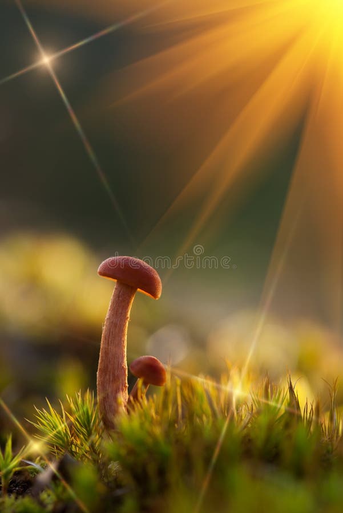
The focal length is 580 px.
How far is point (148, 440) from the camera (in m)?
0.136
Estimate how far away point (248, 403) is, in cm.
15.8
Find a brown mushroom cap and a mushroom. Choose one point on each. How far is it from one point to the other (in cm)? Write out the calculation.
Brown mushroom cap: at (132, 274), depth ≈ 17.1 cm
Mushroom: at (117, 330), depth ≈ 17.4 cm
Offset in the image plane ≈ 1.7 cm
Depth offset = 17.4 - 17.1 = 0.3 cm
Distance = √(offset in the image plane² + depth offset²) = √(1.7² + 0.3²) = 1.7 cm
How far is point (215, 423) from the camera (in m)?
0.141
